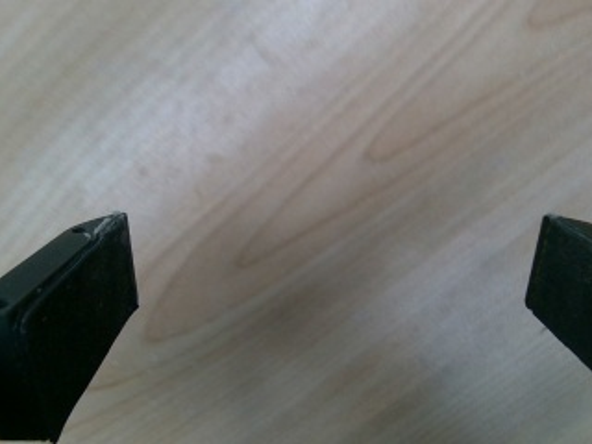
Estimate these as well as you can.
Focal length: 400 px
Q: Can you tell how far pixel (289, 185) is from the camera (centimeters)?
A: Somewhere near 12.2 cm.
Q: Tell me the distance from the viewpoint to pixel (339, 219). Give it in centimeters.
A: 12.3 cm.
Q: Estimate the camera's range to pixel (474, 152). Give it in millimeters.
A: Maybe 119 mm.
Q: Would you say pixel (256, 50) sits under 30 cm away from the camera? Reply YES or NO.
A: YES
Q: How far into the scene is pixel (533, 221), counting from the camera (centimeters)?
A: That's 12.2 cm.
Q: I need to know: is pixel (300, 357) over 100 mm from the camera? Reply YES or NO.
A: YES
